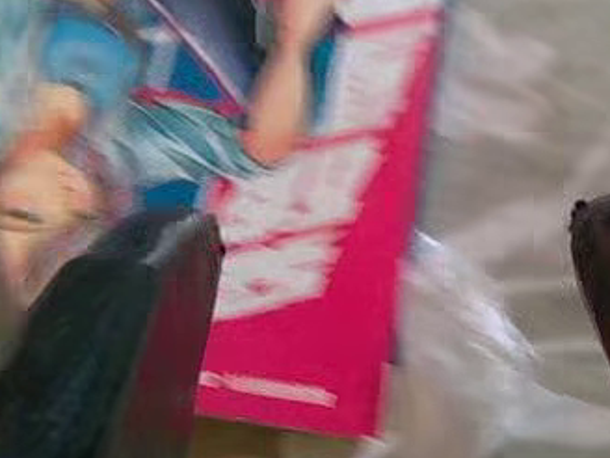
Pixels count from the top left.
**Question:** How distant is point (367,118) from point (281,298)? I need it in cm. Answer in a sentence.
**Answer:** Point (367,118) lies at a distance from point (281,298) of about 4.9 centimeters.

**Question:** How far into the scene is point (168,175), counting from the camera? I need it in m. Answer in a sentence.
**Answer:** Looking through the camera, point (168,175) is about 0.184 meters away.

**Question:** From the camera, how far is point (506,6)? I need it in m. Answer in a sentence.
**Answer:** From where the picture was taken, point (506,6) is about 0.199 meters away.

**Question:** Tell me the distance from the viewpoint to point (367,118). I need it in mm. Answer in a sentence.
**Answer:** The distance between the lens and point (367,118) is 185 millimeters.

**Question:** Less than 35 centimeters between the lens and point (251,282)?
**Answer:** Yes

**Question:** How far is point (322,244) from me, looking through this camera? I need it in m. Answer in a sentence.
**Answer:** Along the camera's viewing axis, point (322,244) is 0.177 meters out.

